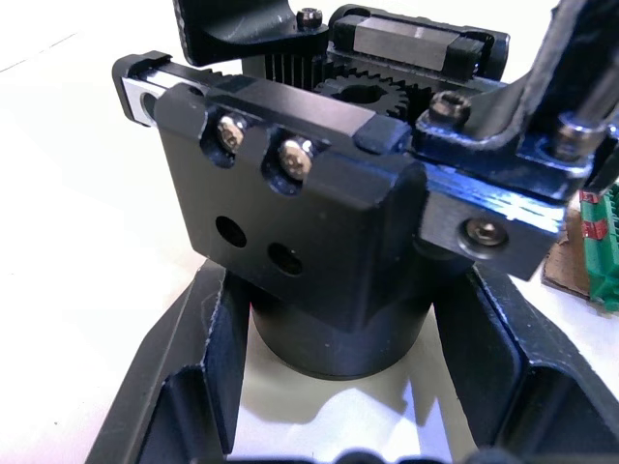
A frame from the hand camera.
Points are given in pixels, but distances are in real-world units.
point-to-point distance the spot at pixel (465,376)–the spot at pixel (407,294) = 24mm.
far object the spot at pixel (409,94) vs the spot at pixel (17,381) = The spot at pixel (17,381).
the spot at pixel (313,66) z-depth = 79mm.
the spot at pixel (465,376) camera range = 72mm.
